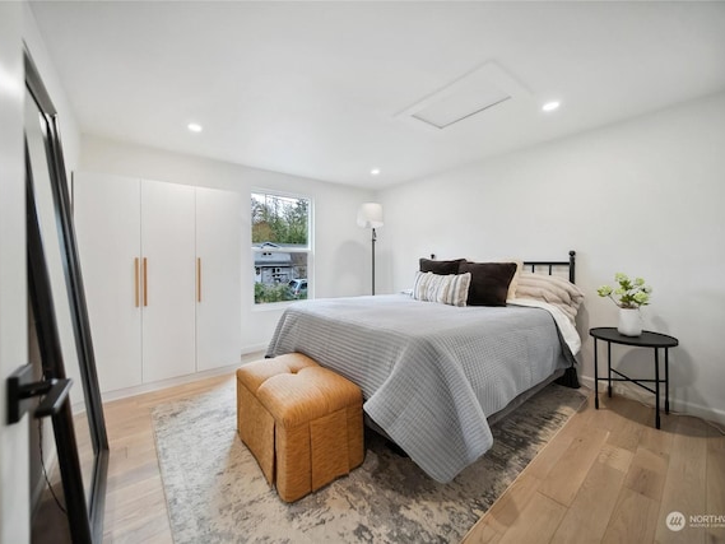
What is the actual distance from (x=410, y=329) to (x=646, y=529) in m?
1.29

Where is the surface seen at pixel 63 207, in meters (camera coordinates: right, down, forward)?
(-1.64, -0.35, 1.60)

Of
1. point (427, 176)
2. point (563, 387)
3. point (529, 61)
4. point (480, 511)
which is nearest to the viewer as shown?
point (480, 511)

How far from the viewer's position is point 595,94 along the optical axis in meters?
2.22

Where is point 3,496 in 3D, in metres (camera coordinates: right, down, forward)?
(-0.61, 0.38, 0.49)

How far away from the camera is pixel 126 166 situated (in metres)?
2.87

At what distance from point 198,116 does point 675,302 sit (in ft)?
13.2

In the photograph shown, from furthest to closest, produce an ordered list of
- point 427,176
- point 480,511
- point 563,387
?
1. point 427,176
2. point 563,387
3. point 480,511

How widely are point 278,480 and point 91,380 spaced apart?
129 centimetres

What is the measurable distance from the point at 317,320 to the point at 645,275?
2652mm

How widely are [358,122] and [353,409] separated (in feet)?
7.32

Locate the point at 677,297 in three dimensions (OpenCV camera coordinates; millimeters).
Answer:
(2395, 196, 2387)

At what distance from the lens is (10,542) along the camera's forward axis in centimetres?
52

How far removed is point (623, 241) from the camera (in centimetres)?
262

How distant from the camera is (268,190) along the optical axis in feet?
12.6

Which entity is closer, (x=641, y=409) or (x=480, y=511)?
(x=480, y=511)

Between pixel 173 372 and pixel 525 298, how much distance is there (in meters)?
3.27

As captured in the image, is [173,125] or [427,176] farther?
[427,176]

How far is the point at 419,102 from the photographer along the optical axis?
226 cm

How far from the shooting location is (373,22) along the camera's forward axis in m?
1.53

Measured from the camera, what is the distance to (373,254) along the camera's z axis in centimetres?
473

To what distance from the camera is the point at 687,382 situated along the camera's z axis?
2346mm
